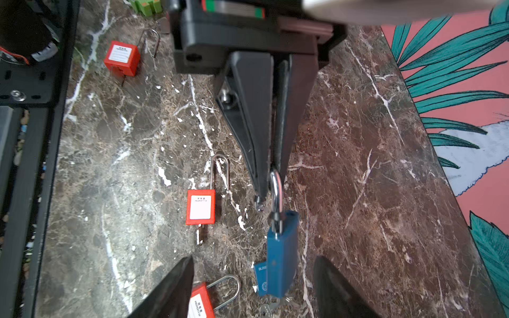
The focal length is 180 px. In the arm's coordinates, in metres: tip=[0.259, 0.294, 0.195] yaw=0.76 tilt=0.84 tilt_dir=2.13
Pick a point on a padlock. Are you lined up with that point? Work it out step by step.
Padlock: at (202, 307)
Where the gripper would land, going straight down: (223, 245)
Error right in the picture ≈ -0.025 m
Error up in the picture ≈ -0.065 m
Picture right, in the arm's axes = (cos(yaw), sin(yaw)) = (cos(0.76), sin(0.76)) = (0.725, 0.689)
Picture up, in the arm's axes = (-sin(yaw), cos(yaw)) = (-0.689, 0.725)
Move = error right × picture right + error up × picture up = -0.025 × (0.725, 0.689) + (-0.065) × (-0.689, 0.725) = (0.027, -0.064) m
New position = tip + move = (0.259, 0.294) + (0.027, -0.064) = (0.286, 0.230) m
Length of the move = √(0.027² + (-0.064)²) = 0.069 m
Lined up (within 0.02 m)? 0.069 ≥ 0.02, so no
